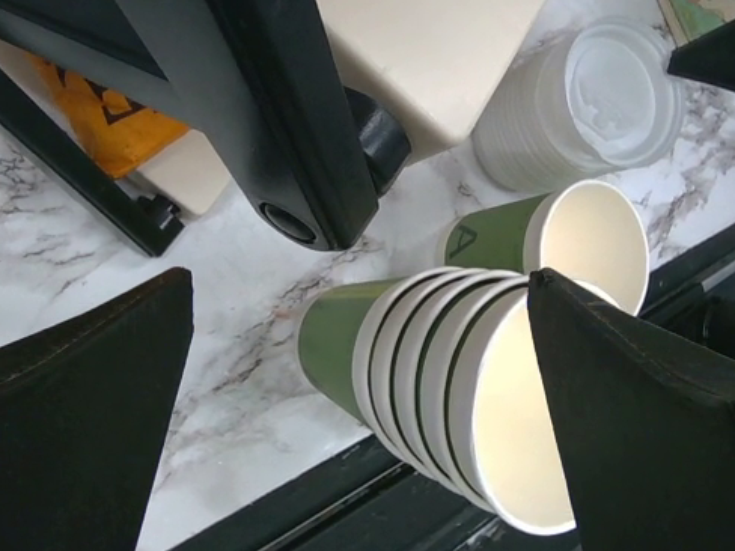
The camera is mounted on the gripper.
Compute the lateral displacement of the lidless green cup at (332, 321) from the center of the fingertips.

left by 2.0 centimeters

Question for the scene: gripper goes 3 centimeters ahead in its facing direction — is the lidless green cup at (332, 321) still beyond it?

yes

